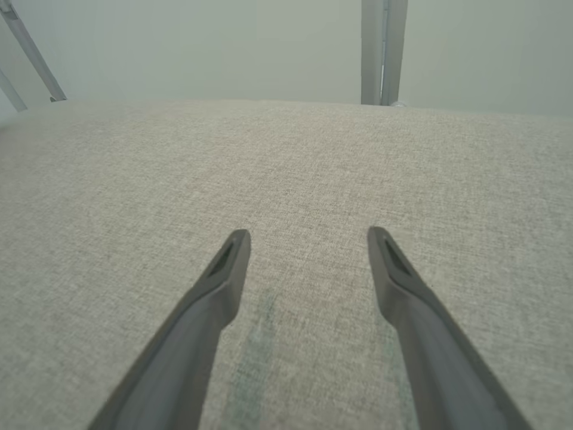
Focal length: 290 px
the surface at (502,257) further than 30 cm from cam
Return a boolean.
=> false
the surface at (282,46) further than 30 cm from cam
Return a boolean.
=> true
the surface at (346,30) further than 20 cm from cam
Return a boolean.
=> true
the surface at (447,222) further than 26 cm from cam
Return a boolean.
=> false
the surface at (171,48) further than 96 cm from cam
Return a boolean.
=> false
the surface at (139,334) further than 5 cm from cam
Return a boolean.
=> true
